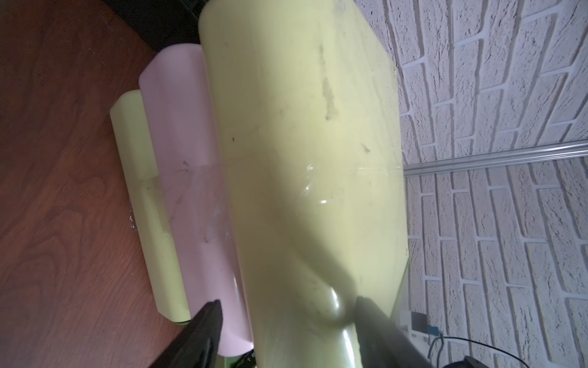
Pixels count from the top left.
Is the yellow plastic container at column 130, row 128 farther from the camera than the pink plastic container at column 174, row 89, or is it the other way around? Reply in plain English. Between the yellow plastic container at column 130, row 128 and the pink plastic container at column 174, row 89, the object deeper in the scene is the yellow plastic container.
